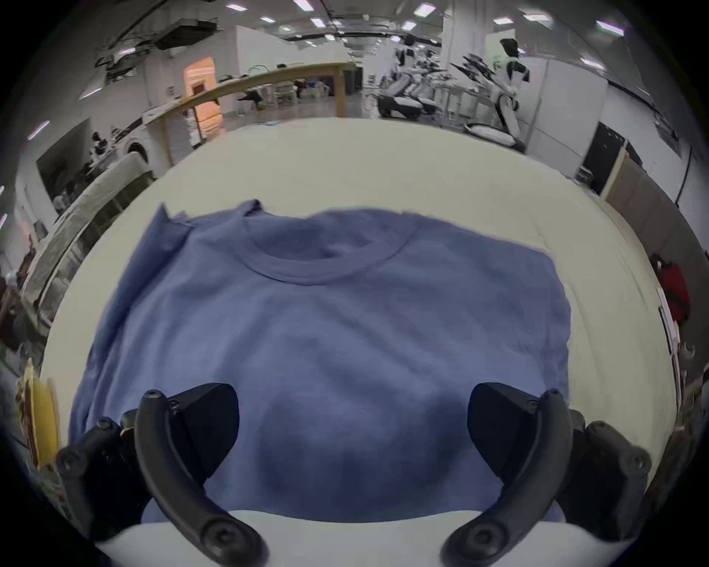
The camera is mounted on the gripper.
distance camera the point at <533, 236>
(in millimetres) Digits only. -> 191
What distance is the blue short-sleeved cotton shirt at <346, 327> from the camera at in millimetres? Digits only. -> 123
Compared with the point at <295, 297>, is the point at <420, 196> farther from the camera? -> yes
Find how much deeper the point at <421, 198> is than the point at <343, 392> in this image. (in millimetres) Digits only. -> 117
